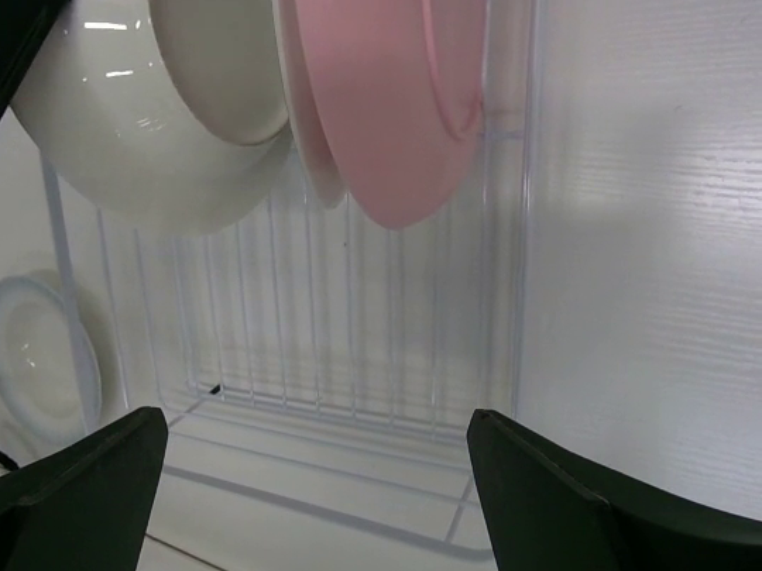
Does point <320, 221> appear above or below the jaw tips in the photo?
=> above
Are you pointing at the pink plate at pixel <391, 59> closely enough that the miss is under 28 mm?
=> no
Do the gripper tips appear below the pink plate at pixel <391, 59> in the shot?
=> yes
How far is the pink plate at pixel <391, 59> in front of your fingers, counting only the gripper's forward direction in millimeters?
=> 96 mm
